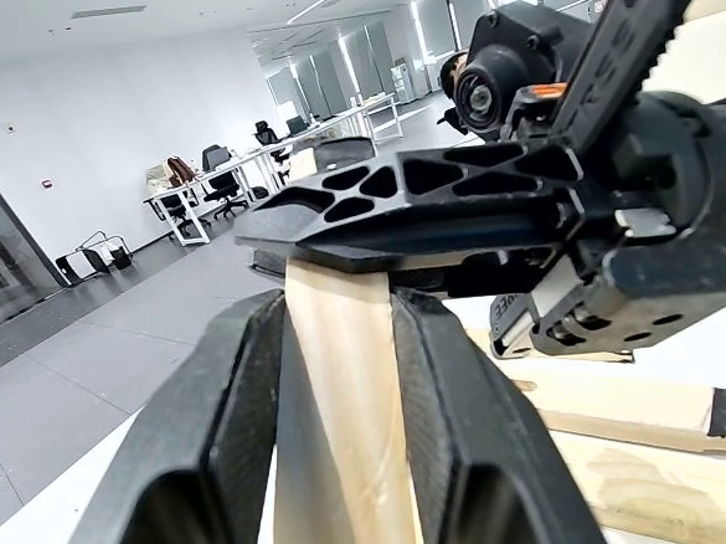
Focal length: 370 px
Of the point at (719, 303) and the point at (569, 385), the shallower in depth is the point at (719, 303).
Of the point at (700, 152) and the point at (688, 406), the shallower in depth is the point at (700, 152).
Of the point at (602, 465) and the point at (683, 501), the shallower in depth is the point at (683, 501).
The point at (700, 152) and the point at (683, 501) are 19 centimetres apart.
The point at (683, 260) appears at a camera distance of 8 centimetres.
